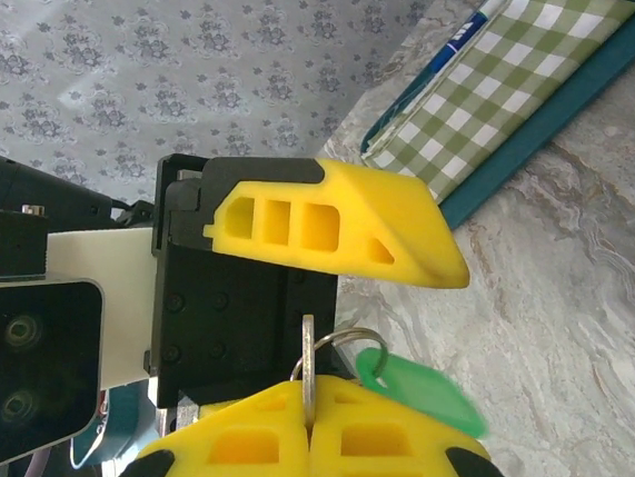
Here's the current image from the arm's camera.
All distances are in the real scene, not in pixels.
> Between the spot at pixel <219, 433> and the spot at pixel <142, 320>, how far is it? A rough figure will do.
9 centimetres
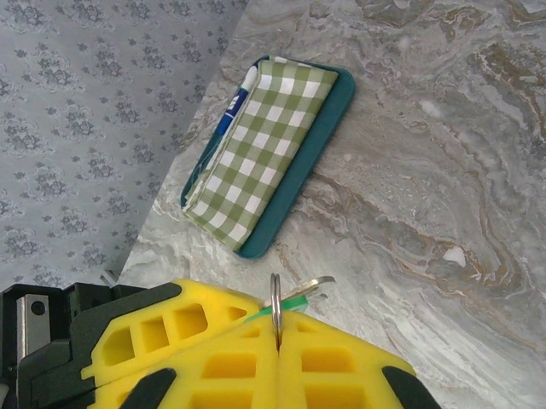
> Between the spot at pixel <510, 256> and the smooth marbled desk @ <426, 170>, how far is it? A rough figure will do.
12 centimetres
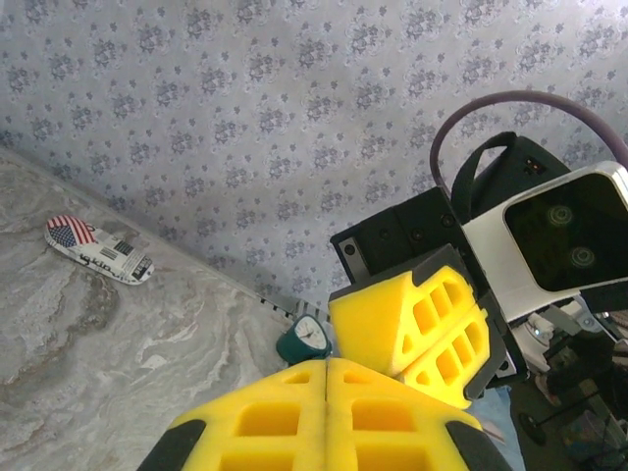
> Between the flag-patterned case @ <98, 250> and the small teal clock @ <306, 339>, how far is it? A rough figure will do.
36 centimetres
